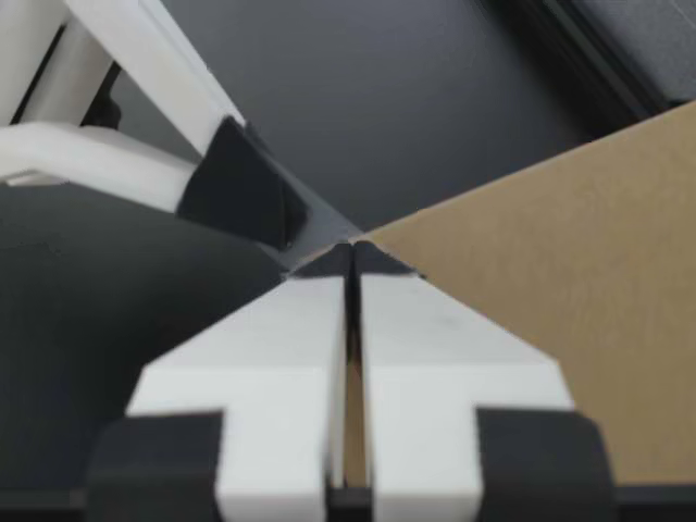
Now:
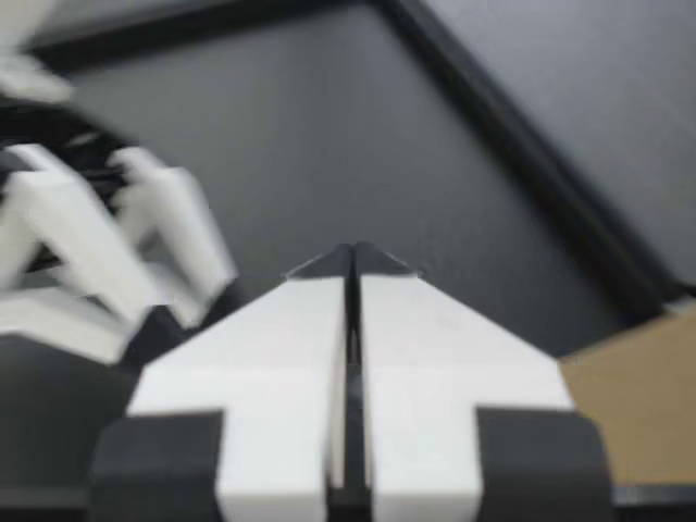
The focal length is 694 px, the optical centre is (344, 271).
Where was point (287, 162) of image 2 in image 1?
out of view
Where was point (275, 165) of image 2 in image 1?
out of view
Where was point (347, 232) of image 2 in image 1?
[271, 46]
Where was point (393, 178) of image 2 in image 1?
out of view
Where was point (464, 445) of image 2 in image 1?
on the gripper
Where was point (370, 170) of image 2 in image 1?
out of view
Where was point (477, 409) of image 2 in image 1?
on the gripper
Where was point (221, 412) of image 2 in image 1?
on the gripper
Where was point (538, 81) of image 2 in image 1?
out of view
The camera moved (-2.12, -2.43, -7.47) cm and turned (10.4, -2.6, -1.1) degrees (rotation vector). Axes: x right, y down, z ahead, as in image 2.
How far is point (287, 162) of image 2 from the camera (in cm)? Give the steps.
Match in image 1: out of view, so can't triangulate
Depth by eye ≈ 47.6 cm
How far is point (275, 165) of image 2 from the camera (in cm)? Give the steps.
Match in image 1: out of view, so can't triangulate
Depth by eye ≈ 47.4 cm
